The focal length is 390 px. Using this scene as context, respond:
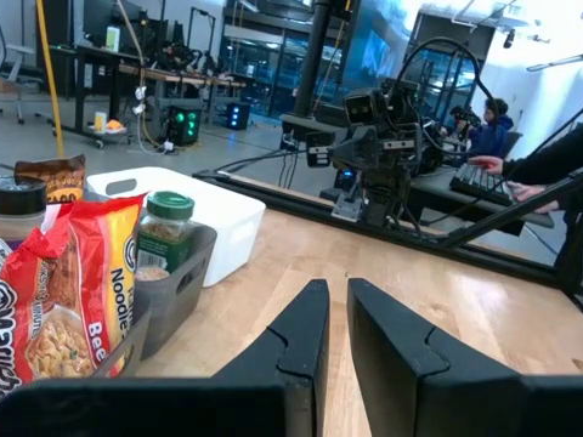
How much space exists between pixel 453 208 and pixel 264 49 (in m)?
4.409

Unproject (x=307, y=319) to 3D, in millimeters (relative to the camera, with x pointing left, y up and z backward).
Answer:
(-3, -20, -78)

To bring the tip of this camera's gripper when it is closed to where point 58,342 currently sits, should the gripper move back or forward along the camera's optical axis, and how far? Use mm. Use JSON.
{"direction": "forward", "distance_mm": 80}

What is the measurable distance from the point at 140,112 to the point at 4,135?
4.223ft

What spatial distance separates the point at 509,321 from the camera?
0.537m

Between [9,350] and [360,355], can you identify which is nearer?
[360,355]

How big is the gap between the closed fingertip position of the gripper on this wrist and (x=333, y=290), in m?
0.412

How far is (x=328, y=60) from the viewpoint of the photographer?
1.143 meters

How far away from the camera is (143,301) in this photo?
288 millimetres

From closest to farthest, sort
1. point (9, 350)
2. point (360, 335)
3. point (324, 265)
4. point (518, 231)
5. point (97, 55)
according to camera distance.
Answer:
point (360, 335) < point (9, 350) < point (324, 265) < point (518, 231) < point (97, 55)

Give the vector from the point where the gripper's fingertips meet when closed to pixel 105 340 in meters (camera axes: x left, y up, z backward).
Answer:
(0.118, -0.049, -0.114)

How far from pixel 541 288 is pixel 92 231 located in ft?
2.406

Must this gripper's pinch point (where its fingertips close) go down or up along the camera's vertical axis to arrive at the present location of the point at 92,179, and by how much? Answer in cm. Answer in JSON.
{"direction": "up", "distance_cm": 6.9}

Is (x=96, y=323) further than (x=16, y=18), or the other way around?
(x=16, y=18)

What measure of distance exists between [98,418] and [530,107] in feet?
17.374

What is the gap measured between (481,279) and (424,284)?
0.468ft

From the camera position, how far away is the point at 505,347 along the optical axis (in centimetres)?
46.7

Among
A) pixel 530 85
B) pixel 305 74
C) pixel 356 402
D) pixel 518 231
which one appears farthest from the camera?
pixel 530 85

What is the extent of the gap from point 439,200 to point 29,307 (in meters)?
0.973

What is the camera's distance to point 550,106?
14.168 ft

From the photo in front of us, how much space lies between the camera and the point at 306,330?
0.240 feet

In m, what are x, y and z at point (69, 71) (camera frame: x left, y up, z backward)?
(2.257, 1.503, -4.024)

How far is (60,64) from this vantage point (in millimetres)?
3914

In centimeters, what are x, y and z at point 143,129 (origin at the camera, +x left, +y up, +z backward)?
(166.0, 100.5, -445.5)

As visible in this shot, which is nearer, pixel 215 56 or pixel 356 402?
pixel 356 402

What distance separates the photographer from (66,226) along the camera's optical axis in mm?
202

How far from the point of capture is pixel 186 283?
35.1cm
